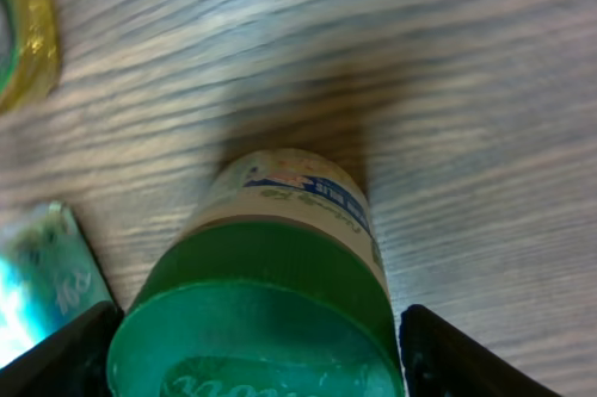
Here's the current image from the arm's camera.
1. wrist cam: the green ribbed lid above or below the jaws' center line, how far
2.0 cm up in the tool frame.
